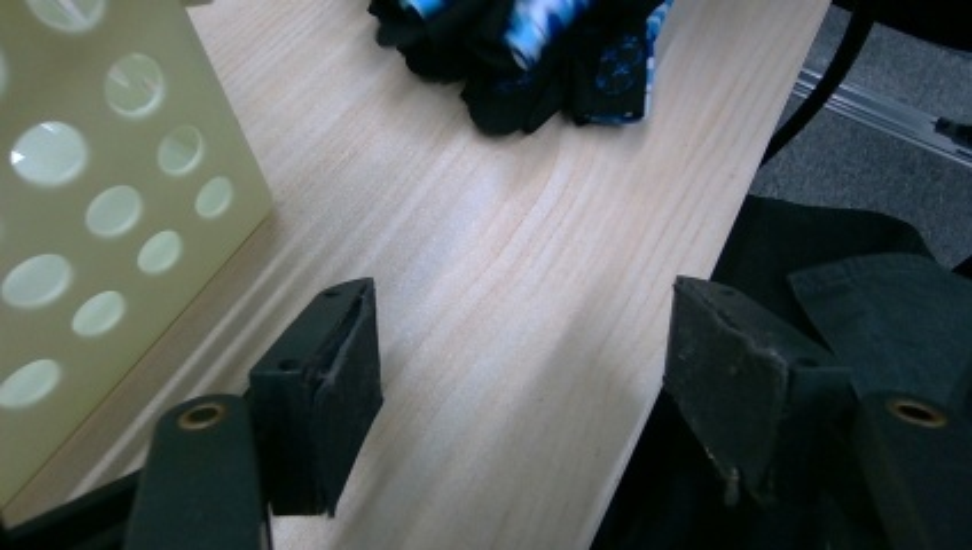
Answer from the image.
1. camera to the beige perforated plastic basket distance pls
81 mm.
